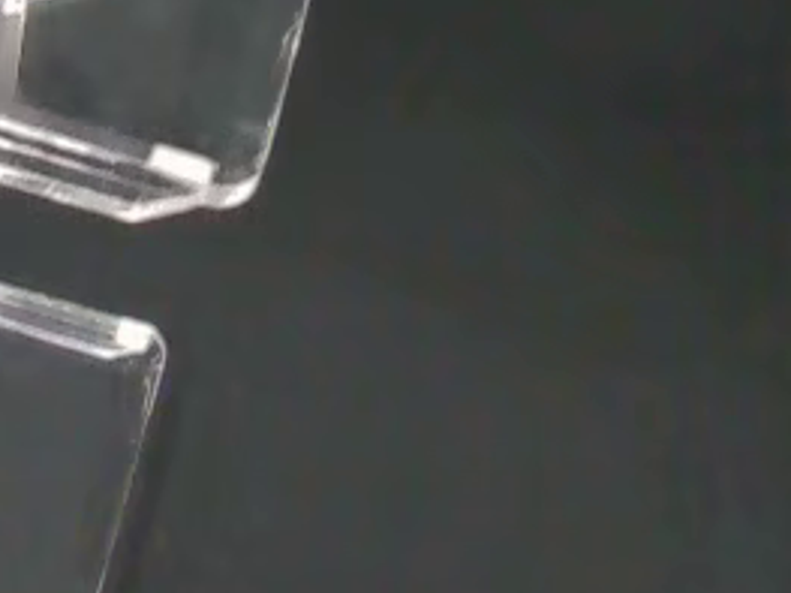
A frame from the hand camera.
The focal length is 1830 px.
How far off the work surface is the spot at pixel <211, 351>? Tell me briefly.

Its height is 0.000 metres.

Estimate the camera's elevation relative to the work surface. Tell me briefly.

It's 0.350 metres up.

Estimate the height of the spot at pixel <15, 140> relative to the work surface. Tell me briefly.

Its height is 0.186 metres.

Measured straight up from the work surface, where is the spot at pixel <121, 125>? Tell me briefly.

It's 0.187 metres up.

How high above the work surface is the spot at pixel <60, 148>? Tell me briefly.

It's 0.186 metres up.

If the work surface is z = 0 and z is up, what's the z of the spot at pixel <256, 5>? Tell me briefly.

Its height is 0.187 metres.

